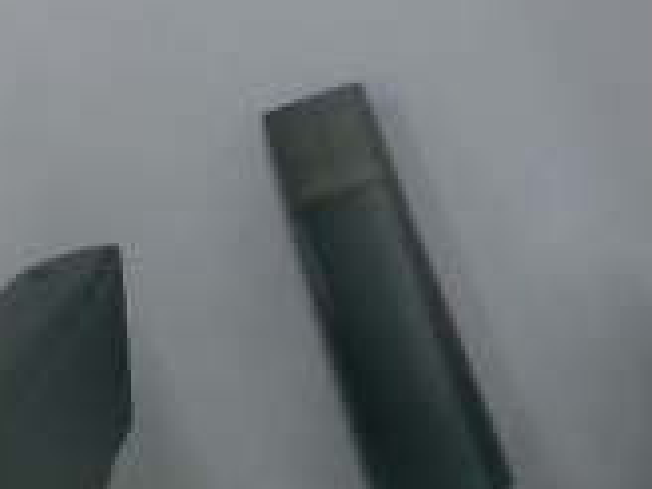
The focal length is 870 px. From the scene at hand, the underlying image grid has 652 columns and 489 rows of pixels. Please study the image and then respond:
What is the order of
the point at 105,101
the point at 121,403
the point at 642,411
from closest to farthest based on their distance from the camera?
the point at 121,403
the point at 642,411
the point at 105,101

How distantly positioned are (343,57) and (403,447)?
0.060 m

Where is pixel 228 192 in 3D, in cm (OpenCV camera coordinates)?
(-1.5, -0.8, 13.3)

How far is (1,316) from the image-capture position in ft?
0.267

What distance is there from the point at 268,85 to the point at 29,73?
4.0 centimetres

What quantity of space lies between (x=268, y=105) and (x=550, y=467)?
6.8cm

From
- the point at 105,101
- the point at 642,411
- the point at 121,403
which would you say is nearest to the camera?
the point at 121,403

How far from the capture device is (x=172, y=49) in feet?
0.457

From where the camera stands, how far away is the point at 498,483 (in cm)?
11.3

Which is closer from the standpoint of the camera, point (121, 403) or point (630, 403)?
point (121, 403)

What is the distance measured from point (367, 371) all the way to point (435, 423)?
1.1 centimetres

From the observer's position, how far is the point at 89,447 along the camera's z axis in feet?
0.283

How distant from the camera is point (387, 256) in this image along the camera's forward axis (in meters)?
0.121

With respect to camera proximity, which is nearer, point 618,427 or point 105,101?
point 618,427

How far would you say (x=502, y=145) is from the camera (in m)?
0.129

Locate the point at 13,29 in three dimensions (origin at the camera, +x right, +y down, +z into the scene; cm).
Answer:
(-5.1, -3.5, 14.3)

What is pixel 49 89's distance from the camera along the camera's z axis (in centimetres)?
14.0

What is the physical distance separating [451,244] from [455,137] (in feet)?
0.054

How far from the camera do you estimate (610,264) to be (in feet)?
0.404

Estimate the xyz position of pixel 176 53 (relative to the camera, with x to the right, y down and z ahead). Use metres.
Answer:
(-0.024, -0.031, 0.139)

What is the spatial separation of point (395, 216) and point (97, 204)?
47mm

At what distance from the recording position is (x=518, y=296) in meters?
0.124
